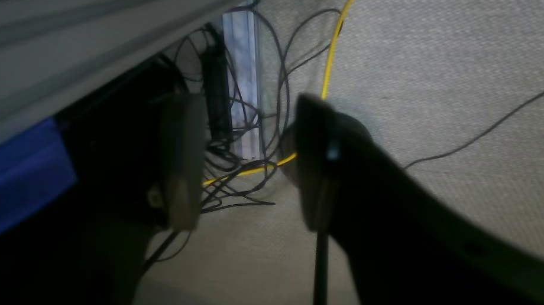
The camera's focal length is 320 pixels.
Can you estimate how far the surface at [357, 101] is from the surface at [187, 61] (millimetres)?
368 mm

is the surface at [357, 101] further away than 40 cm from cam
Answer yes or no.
yes

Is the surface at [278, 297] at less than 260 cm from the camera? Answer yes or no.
yes

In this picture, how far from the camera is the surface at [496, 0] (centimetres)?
55.4 cm

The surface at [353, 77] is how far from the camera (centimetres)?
66.1 cm

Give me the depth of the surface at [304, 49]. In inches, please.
25.5 in

